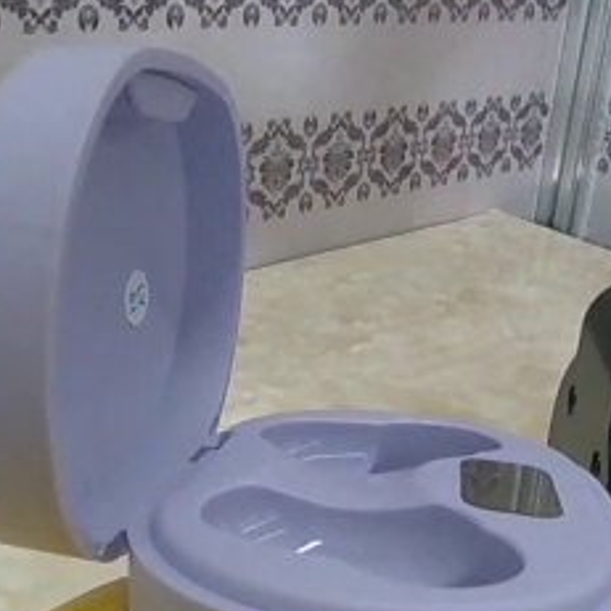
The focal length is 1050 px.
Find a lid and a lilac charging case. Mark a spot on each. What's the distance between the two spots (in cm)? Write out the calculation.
Lid: at (27, 316), depth ≈ 6.4 cm
Lilac charging case: at (384, 601), depth ≈ 6.5 cm
Difference across the image ≈ 2.8 cm
Depth difference = 6.5 - 6.4 = 0.1 cm
Total distance = √(difference across the image² + depth difference²) = √(2.8² + 0.1²) = 2.8 cm
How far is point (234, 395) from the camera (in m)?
0.554
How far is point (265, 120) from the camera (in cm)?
70.1
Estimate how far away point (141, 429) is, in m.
0.100
